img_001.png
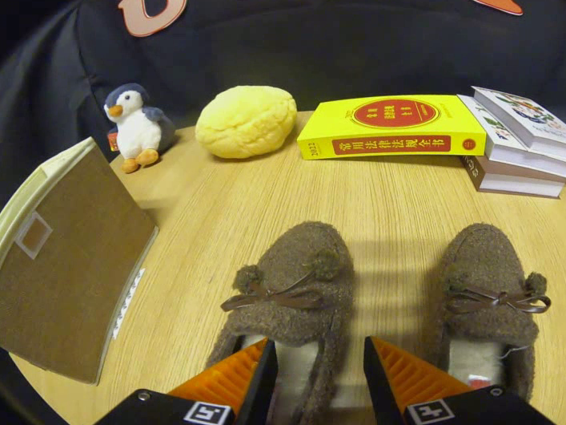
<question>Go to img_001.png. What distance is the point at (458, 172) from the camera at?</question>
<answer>The camera is 30.1cm from the point at (458, 172).</answer>
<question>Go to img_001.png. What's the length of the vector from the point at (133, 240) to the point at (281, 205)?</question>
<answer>They're about 19.9cm apart.</answer>
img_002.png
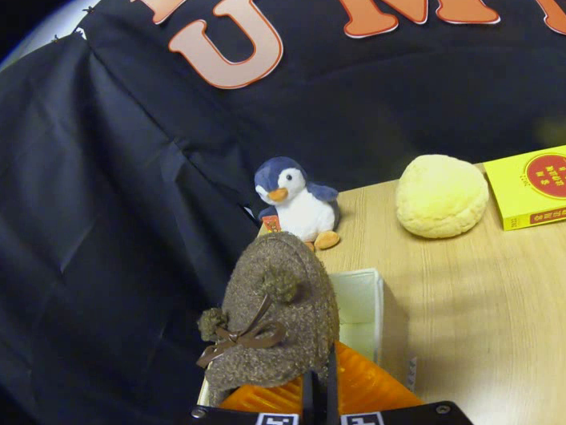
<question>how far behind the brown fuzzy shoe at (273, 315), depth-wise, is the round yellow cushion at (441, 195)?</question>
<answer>22.1cm behind.</answer>
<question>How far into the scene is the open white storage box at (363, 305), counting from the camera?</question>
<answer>Approximately 27.9cm.</answer>
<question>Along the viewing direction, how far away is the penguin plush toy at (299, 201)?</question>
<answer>50.4cm or so.</answer>
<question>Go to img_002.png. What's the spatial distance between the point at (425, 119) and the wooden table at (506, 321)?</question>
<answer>Best guess: 50.9cm.</answer>
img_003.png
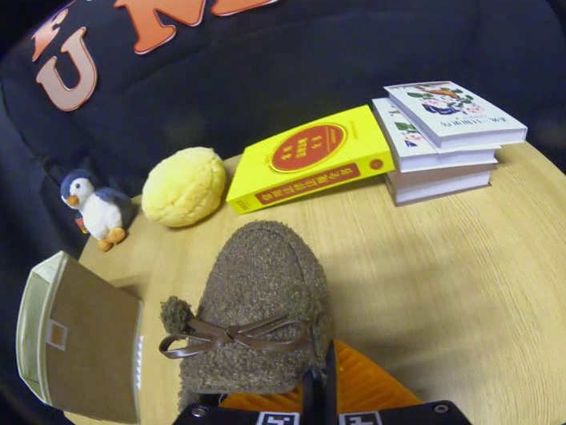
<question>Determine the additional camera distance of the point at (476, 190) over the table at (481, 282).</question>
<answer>I'd say 8.3cm.</answer>
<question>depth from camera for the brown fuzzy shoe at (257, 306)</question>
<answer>Looks like 12.9cm.</answer>
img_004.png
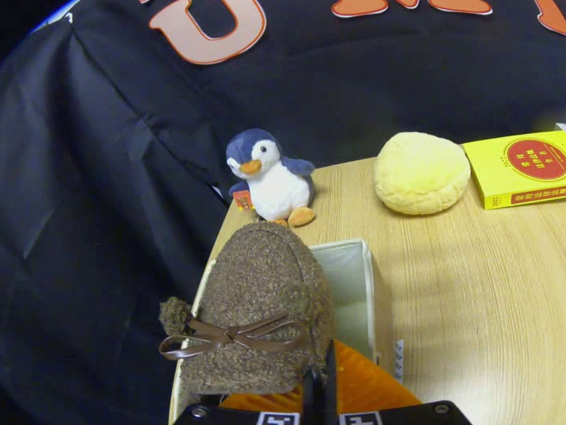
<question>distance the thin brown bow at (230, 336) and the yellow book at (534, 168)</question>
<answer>Roughly 52.5cm.</answer>
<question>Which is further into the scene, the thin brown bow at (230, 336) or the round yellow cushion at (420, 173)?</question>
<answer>That's the round yellow cushion.</answer>
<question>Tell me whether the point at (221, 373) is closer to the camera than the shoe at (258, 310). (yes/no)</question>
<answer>yes</answer>
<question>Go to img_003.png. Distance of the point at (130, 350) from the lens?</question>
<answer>The camera is 30.0cm from the point at (130, 350).</answer>
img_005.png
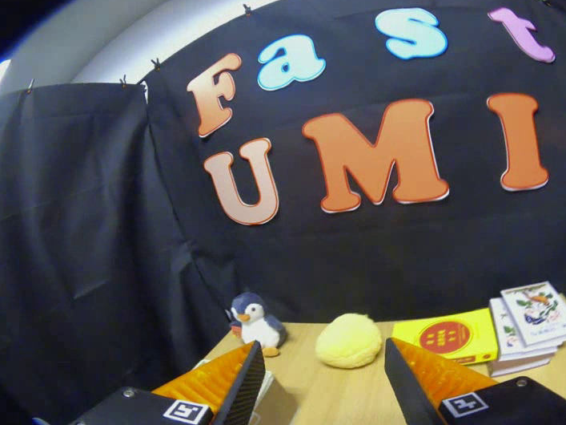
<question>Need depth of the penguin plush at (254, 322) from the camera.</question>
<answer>67.9cm.</answer>
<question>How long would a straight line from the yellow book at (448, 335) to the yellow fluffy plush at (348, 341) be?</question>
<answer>Somewhere around 24.7cm.</answer>
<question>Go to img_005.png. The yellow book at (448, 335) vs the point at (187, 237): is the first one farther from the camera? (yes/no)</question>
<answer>no</answer>
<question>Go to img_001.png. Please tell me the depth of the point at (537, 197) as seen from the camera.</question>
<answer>The depth is 23.6cm.</answer>
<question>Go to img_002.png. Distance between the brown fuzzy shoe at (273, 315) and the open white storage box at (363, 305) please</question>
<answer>19.4cm or so.</answer>
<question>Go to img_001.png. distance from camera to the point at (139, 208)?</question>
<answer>About 31.3cm from the camera.</answer>
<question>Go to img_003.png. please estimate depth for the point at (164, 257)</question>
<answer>About 44.3cm.</answer>
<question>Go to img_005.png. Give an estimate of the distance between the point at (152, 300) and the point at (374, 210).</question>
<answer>They're about 95.2cm apart.</answer>
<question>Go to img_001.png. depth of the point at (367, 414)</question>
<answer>13.1cm, roughly.</answer>
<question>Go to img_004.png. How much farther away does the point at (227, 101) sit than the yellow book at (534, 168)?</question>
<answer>It's 36.3cm deeper.</answer>
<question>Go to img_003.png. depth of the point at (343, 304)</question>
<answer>Estimated at 26.7cm.</answer>
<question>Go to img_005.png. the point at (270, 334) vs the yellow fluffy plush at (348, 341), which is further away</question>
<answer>Probably the point at (270, 334).</answer>
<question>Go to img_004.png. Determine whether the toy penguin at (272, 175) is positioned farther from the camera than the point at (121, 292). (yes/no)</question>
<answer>no</answer>
